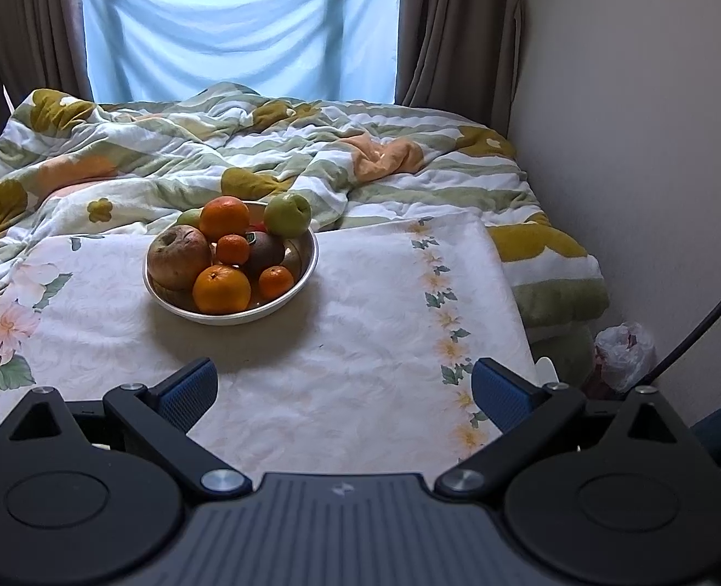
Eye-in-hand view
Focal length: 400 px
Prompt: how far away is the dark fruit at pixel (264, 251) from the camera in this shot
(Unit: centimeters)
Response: Somewhere near 42.4 centimeters.

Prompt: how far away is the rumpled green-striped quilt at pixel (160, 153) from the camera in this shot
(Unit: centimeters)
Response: Somewhere near 94.1 centimeters.

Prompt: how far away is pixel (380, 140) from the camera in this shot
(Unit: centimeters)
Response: Somewhere near 113.5 centimeters.

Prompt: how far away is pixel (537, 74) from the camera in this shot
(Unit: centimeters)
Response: Somewhere near 109.9 centimeters.

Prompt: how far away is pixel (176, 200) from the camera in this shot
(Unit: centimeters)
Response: Somewhere near 82.8 centimeters.

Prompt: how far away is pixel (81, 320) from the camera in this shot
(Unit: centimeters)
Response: Somewhere near 38.2 centimeters.

